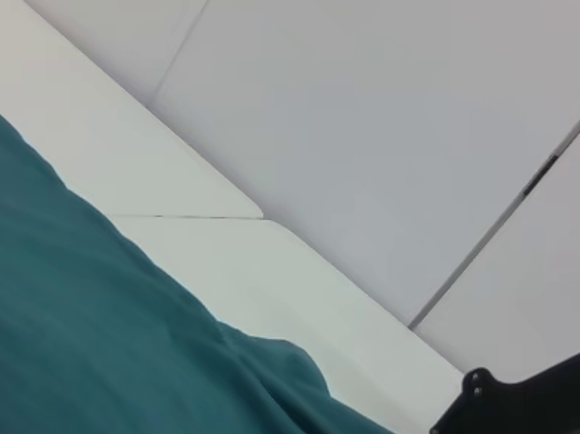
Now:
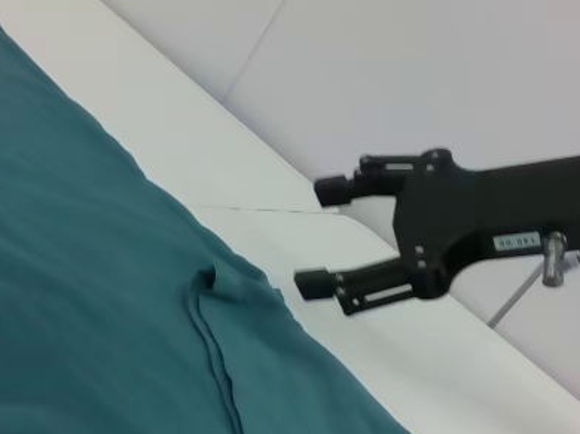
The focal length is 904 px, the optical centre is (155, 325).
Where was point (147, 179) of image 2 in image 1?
[67, 188]
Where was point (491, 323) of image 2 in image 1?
[410, 325]
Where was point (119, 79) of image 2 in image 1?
[40, 84]
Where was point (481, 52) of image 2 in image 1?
[398, 59]
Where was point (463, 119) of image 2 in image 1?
[381, 125]
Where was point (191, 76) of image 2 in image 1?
[115, 79]
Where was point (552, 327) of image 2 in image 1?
[469, 329]
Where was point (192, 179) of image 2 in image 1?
[114, 187]
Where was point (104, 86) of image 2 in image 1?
[24, 92]
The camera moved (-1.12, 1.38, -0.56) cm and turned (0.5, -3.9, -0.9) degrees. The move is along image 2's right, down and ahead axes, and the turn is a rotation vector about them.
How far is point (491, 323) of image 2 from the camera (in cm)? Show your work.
In image 1: (410, 325)
Lens distortion: small
Without the rotation = (410, 325) rotated by (-0.5, 3.9, 0.9) degrees = (478, 338)
Shift in y = 338 − 323 = 15 px
Pixels from centre = 338 − 325 = 13 px
Depth = (focal length × move down − pixels from centre × move ahead) / shift = (904 × 1.38 − 13 × (-0.56)) / 15 = (1247.52 − (-7.28)) / 15 = 1254.8 / 15 = 83.7 cm
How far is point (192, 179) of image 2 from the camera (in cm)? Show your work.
In image 1: (114, 187)
Lens distortion: small
Without the rotation = (114, 187) rotated by (-0.5, 3.9, 0.9) degrees = (178, 195)
Shift in y = 195 − 179 = 16 px
Pixels from centre = 195 − 325 = -130 px
Depth = (focal length × move down − pixels from centre × move ahead) / shift = (904 × 1.38 − (-130) × (-0.56)) / 16 = (1247.52 − 72.8) / 16 = 1174.72 / 16 = 73.4 cm
